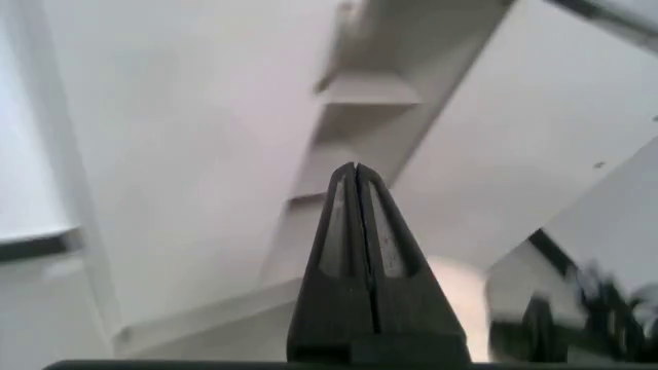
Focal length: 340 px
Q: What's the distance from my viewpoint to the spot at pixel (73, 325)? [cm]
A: 76.6 cm.
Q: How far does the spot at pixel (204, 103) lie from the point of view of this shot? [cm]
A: 34.7 cm.
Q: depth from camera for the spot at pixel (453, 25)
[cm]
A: 49.8 cm.
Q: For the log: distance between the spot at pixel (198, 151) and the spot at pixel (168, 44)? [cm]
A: 12.2 cm.
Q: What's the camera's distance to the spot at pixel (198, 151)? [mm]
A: 381 mm.
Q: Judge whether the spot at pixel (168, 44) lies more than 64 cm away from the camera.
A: No.
